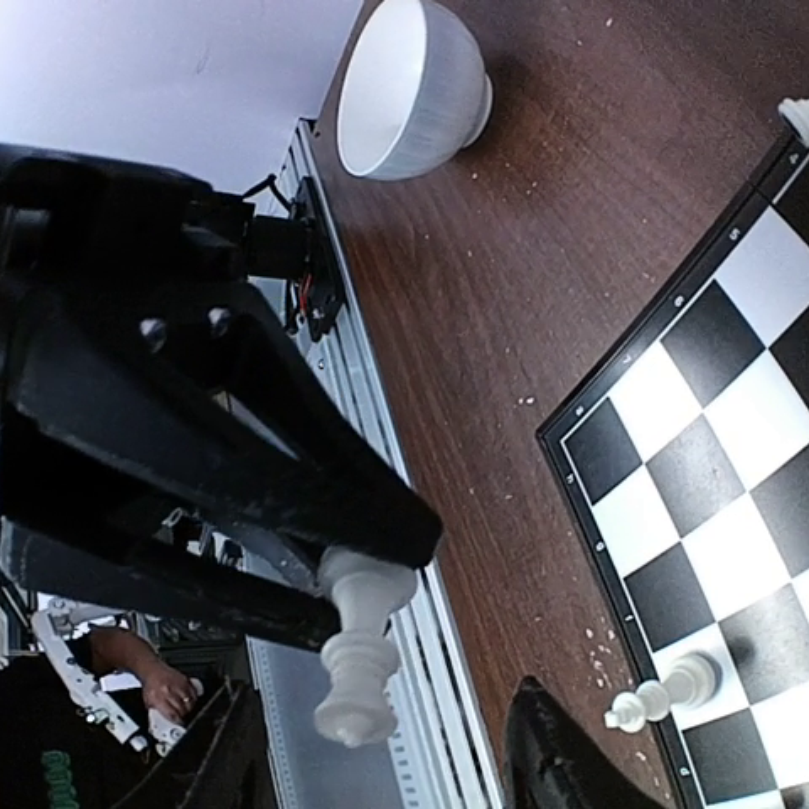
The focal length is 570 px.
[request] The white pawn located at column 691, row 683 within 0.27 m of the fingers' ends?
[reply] Yes.
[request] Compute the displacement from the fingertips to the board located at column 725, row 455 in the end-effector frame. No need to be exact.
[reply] The move is 0.11 m to the right, 0.01 m up and 0.08 m forward.
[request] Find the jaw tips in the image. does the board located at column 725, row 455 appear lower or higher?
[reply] The board located at column 725, row 455 is higher in the image.
